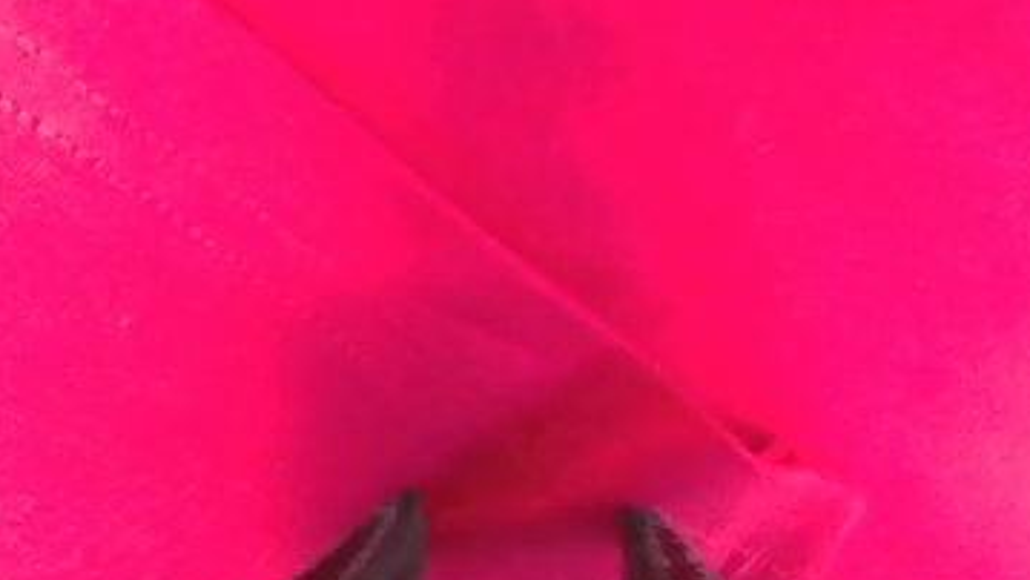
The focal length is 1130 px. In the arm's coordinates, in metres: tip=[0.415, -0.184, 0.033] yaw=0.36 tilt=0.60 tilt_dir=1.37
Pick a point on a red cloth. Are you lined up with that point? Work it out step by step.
Red cloth: at (228, 122)
Spot straight below the gripper: (505, 506)
Gap right in the image: about -0.032 m
Gap up in the image: about 0.052 m
Image right, in the arm's axes = (cos(yaw), sin(yaw)) = (cos(0.36), sin(0.36)) = (0.936, 0.352)
Image up, in the arm's axes = (-sin(yaw), cos(yaw)) = (-0.352, 0.936)
Move = gap right * image right + gap up * image up = -0.032 * (0.936, 0.352) + 0.052 * (-0.352, 0.936) = (-0.048, 0.037) m
New position = tip + move = (0.415, -0.184) + (-0.048, 0.037) = (0.367, -0.147) m
Distance to move = sqrt((-0.048)^2 + 0.037^2) = 0.061 m
Lined up (within 0.02 m)? 0.061 >= 0.02, so no
